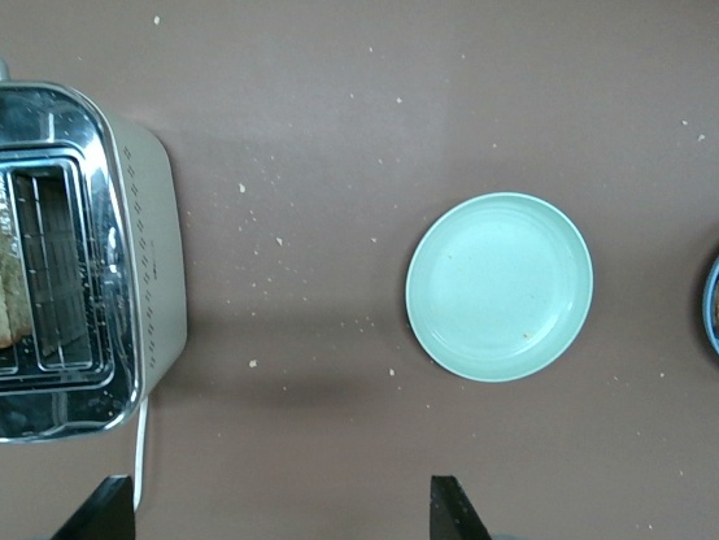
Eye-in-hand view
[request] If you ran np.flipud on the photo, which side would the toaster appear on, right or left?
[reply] Left
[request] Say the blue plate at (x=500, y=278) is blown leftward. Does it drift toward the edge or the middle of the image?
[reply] The middle
